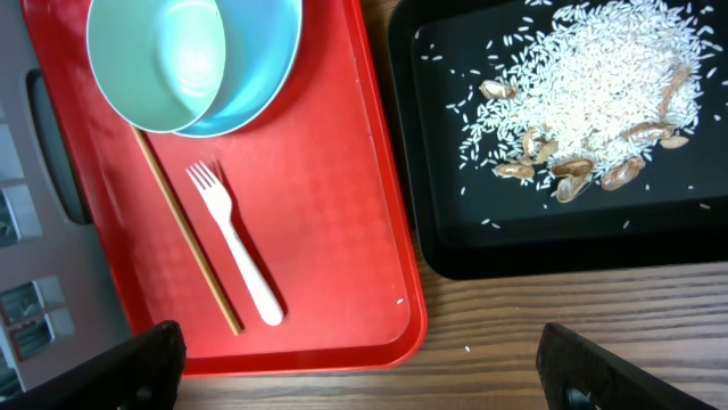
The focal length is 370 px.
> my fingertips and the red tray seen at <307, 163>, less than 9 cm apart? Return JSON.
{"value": false}
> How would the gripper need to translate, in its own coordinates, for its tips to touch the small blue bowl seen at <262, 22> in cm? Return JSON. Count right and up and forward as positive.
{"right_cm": -7.7, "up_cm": 8.1, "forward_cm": 24.2}
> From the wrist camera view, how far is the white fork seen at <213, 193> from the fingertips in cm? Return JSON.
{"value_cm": 26.8}
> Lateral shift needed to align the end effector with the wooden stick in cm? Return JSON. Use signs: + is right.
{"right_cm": -15.8}
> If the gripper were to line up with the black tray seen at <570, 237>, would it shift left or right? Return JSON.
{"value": "right"}
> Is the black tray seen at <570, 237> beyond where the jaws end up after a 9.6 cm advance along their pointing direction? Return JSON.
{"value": true}
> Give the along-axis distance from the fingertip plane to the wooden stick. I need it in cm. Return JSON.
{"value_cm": 22.5}
